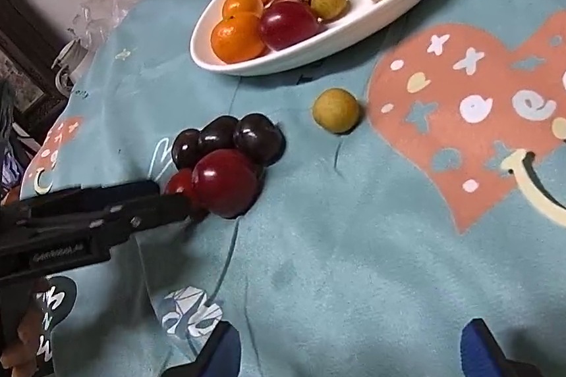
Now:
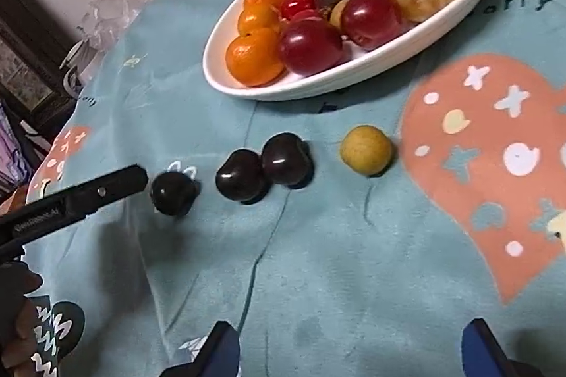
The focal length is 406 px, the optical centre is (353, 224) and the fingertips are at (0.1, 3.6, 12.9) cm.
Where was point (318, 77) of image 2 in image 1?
[293, 49]
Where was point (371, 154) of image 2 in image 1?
[340, 112]
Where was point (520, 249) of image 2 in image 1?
[476, 185]
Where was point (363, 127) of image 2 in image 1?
[332, 89]
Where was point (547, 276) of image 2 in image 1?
[501, 207]
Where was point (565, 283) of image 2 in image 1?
[518, 212]
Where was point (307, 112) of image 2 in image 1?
[285, 84]
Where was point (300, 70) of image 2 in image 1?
[278, 46]
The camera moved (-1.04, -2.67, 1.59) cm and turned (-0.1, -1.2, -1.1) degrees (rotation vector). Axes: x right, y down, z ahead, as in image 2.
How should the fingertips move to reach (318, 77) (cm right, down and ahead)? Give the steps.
Match in image 1: (293, 49)
Lens distortion: too large to triangulate
Depth: about 21.4 cm
Right of the camera: about -2.0 cm
Down from the camera: about -8.1 cm
Offset = (right, down, depth) - fingertips = (-2.0, -8.1, 21.4) - (0.1, 3.6, 12.9) = (-2.1, -11.7, 8.5) cm
Between the fingers? no
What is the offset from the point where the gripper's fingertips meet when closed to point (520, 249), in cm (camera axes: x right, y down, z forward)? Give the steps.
Match in image 1: (476, 185)
Lens distortion: small
With the camera's turn undone = (476, 185) rotated by (0.1, 1.2, 1.1) degrees = (486, 186)
Shift in y = 186 - 249 = -63 px
Pixels from centre = 186 - 224 = -38 px
Depth = (focal length * move down - pixels from centre * move ahead) / shift = (406 * (-2.67) - (-38) * 1.59) / (-63) = (-1084.02 - (-60.42)) / (-63) = -1023.6 / (-63) = 16.2 cm
Right of the camera: about 7.1 cm
Down from the camera: about 1.0 cm
Offset = (right, down, depth) - fingertips = (7.1, 1.0, 16.2) - (0.1, 3.6, 12.9) = (7.0, -2.6, 3.3) cm
Between the fingers? no
